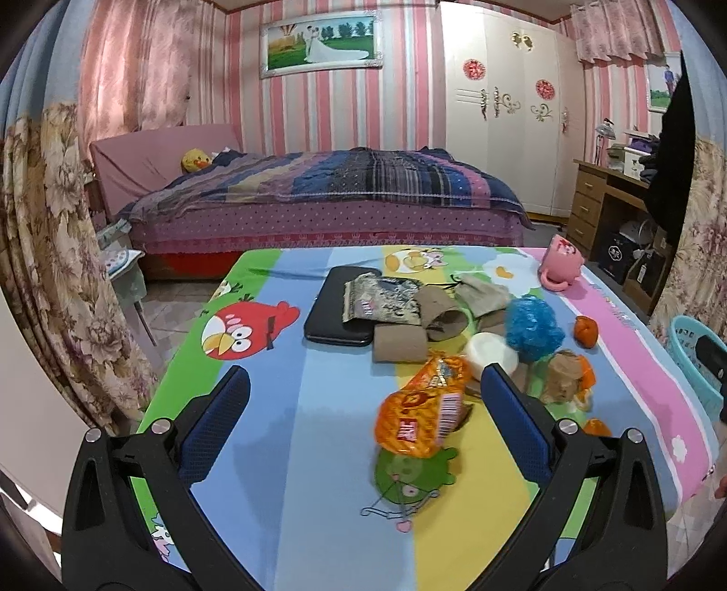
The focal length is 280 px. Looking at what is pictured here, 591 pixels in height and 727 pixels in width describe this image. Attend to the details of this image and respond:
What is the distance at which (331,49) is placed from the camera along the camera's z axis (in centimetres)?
212.2

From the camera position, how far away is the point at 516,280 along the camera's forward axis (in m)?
0.418

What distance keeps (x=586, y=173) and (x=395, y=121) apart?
6.362ft

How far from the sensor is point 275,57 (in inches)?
84.67

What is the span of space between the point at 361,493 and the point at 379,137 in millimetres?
3051

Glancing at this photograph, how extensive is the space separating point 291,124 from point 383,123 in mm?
997

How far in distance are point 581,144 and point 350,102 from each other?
2.461 m

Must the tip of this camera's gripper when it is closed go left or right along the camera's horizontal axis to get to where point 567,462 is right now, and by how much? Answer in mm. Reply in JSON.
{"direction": "right", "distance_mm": 52}

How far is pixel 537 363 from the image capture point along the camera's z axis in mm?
263

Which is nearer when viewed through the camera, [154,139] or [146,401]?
[146,401]

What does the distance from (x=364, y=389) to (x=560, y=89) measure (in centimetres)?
311.6

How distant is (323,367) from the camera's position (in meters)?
0.280

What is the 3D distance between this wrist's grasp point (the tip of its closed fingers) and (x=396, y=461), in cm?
12.0

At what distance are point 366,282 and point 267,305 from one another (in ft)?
0.465

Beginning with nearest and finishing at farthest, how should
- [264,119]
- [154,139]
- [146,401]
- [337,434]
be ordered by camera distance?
[337,434] < [146,401] < [154,139] < [264,119]

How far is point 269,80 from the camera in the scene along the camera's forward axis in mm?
2310

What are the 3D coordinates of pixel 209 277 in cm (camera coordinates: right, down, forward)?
(-81.5, -6.1, 132.9)

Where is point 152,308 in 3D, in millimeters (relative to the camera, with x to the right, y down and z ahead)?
(-1130, 101, 1194)

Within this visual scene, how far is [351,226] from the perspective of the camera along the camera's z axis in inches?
44.93

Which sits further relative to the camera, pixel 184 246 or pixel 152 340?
pixel 184 246

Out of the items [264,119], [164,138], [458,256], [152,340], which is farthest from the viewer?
[264,119]

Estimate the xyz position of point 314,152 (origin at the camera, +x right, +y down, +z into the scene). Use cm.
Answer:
(-45.5, -126.5, 236.4)

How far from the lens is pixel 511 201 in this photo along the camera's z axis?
1.038m

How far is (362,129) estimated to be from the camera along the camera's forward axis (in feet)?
8.610

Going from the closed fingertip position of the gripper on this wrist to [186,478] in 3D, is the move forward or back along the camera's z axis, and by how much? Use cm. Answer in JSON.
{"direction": "back", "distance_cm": 7.7}

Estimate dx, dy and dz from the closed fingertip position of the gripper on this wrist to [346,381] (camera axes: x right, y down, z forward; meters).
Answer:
(-0.017, 0.055, 0.134)

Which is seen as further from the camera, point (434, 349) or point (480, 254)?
point (480, 254)
